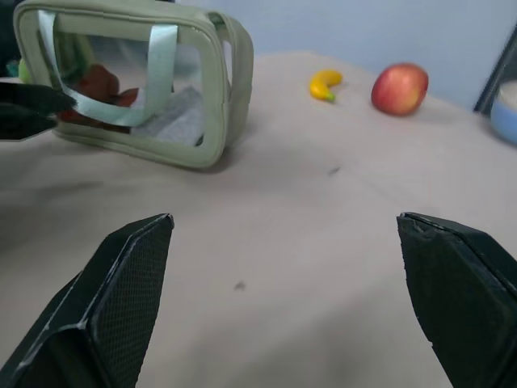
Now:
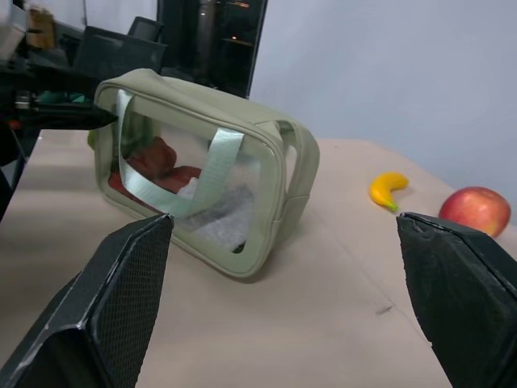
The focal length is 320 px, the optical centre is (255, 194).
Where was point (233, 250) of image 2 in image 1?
[195, 144]
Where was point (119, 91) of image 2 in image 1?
[39, 13]
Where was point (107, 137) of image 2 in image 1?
[42, 70]
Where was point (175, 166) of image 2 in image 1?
[121, 90]
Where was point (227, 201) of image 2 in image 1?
[177, 102]
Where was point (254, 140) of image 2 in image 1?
[188, 29]
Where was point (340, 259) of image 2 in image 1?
[292, 143]
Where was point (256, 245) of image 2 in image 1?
[214, 133]
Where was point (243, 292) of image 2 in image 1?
[212, 179]
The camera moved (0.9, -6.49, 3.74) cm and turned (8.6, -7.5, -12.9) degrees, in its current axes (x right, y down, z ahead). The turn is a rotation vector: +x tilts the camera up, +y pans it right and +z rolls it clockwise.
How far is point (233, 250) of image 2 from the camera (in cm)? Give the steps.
Same point in image 1: (195, 144)
Lens distortion: small
Corrected for the turn = (195, 144) rotated by (-8.6, 7.5, 12.9) degrees = (245, 185)
Shift in y = 185 - 250 = -65 px
Pixels from centre = 185 - 194 = -9 px
Depth = (focal length * move down - pixels from centre * move ahead) / shift = (320 * (-6.49) - (-9) * 3.74) / (-65) = (-2076.8 - (-33.66)) / (-65) = -2043.14 / (-65) = 31.4 cm
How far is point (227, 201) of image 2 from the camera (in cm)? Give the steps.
Same point in image 1: (177, 102)
Lens distortion: small
Corrected for the turn = (177, 102) rotated by (-8.6, 7.5, 12.9) degrees = (238, 144)
Shift in y = 144 - 201 = -57 px
Pixels from centre = 144 - 194 = -50 px
Depth = (focal length * move down - pixels from centre * move ahead) / shift = (320 * (-6.49) - (-50) * 3.74) / (-57) = (-2076.8 - (-187)) / (-57) = -1889.8 / (-57) = 33.2 cm
